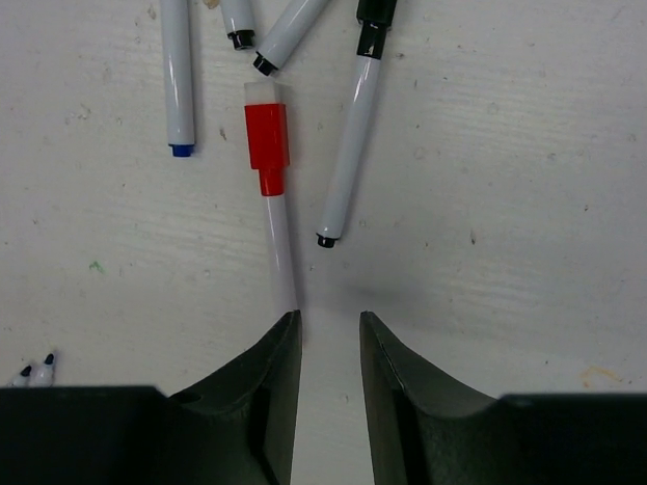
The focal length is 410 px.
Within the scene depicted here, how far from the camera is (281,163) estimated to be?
0.15m

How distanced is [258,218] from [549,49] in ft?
0.40

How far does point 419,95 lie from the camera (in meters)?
0.15

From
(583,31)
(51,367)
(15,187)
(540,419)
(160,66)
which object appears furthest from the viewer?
(51,367)

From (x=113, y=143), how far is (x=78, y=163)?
2.0cm

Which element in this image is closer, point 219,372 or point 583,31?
point 219,372

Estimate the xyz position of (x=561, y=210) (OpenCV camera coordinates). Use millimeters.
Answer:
(90, -12, 151)

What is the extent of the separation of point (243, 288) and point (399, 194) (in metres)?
0.08

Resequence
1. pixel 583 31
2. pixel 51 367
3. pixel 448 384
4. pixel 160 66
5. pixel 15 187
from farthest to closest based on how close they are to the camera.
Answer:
pixel 51 367 > pixel 15 187 > pixel 160 66 > pixel 583 31 > pixel 448 384

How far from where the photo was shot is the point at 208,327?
19.0 cm

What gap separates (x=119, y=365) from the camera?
205 millimetres

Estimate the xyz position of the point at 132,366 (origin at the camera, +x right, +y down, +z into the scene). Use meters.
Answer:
(-0.095, 0.062, 0.204)

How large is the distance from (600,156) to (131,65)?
0.587 ft

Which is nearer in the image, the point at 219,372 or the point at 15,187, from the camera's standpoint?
the point at 219,372

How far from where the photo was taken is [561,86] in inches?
5.49

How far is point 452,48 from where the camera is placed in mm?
141

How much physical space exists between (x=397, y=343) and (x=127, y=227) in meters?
0.13

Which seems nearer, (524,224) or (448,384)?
(448,384)

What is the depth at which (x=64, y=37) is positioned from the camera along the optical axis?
0.525 feet

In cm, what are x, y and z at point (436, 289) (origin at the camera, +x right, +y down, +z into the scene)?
(4.7, 1.9, 16.8)

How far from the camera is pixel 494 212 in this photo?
0.15 meters

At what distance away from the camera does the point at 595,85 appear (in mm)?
138

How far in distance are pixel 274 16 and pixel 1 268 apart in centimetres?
17.4
